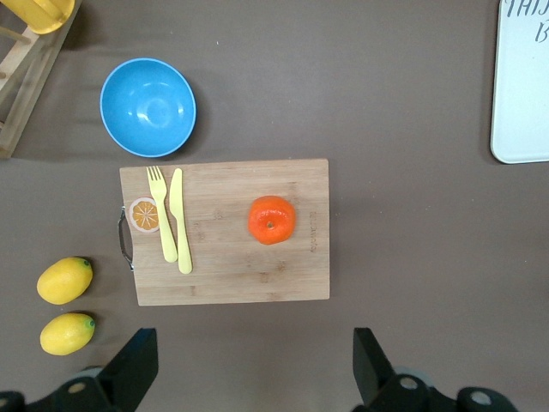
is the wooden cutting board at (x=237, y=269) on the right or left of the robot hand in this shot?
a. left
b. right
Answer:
a
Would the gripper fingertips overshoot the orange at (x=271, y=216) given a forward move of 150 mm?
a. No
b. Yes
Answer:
a
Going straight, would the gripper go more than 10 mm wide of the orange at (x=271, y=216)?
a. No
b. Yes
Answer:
b
